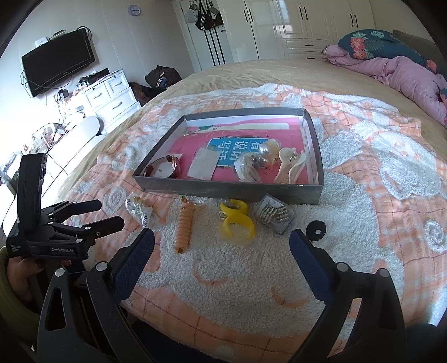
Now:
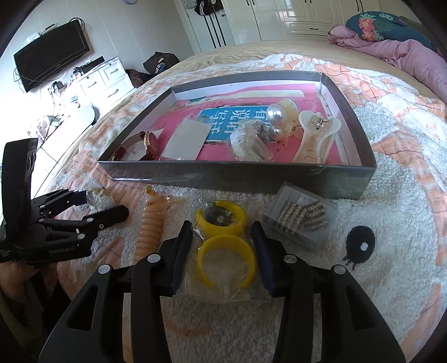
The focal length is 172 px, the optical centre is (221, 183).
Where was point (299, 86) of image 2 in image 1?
[286, 119]
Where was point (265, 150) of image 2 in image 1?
[256, 174]
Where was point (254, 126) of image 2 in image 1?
[250, 159]
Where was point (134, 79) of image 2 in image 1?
[137, 92]
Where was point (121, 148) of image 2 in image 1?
[151, 167]
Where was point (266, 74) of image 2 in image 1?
[260, 109]
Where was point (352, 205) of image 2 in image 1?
[311, 208]
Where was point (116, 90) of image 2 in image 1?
[120, 103]
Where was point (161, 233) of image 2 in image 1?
[192, 226]
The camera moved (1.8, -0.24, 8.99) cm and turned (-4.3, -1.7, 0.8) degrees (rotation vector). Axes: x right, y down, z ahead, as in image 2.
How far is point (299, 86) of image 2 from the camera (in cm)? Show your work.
Match in image 1: (286, 119)
Lens distortion: too large to triangulate
Estimated depth ≈ 23.7 cm
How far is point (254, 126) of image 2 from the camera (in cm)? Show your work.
Match in image 1: (250, 159)
Lens distortion: small
Corrected for the turn = (250, 159) rotated by (4.3, 1.7, -0.8) degrees = (255, 145)
Disparity in y = 145 − 126 = 19 px
Pixels from centre = 145 − 183 = -38 px
Depth = (focal length × move down − pixels from centre × move ahead) ÷ disparity = (172 × (-0.24) − (-38) × 8.99) ÷ 19 = (-41.28 − (-341.62)) ÷ 19 = 300.34 ÷ 19 = 15.8 cm
